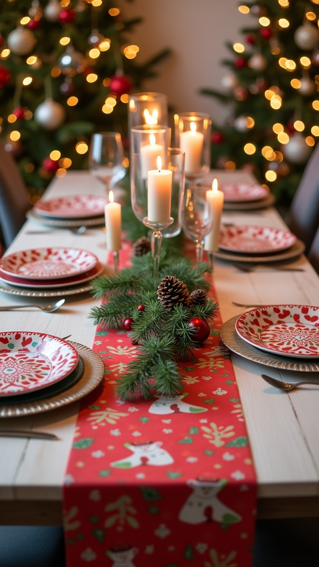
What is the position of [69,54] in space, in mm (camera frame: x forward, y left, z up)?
(2918, 450, 1146)

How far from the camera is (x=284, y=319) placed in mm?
1175

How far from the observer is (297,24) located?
3.41 m

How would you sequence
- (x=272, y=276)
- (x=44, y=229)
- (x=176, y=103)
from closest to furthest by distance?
(x=272, y=276)
(x=44, y=229)
(x=176, y=103)

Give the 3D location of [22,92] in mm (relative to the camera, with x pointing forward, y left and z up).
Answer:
(3277, 771, 1076)

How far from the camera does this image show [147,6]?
3.62 meters

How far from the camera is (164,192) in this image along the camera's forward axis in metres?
1.16

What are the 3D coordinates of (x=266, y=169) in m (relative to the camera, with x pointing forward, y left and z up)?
(3.63, -0.66, 0.71)

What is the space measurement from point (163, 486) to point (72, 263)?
838 millimetres

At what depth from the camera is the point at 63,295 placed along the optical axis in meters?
1.29

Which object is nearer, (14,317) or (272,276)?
(14,317)

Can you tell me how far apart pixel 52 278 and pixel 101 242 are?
0.40m

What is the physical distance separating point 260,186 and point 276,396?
1.37 m

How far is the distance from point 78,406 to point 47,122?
248 centimetres

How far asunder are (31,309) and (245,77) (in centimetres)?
276

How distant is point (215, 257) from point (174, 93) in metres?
2.56

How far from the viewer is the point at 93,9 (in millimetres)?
3287

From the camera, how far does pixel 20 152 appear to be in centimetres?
337

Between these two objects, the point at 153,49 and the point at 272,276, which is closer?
the point at 272,276

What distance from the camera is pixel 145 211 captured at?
1.24 metres

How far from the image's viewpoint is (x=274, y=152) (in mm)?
3664

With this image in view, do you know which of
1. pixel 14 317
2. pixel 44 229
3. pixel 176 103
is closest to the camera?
pixel 14 317
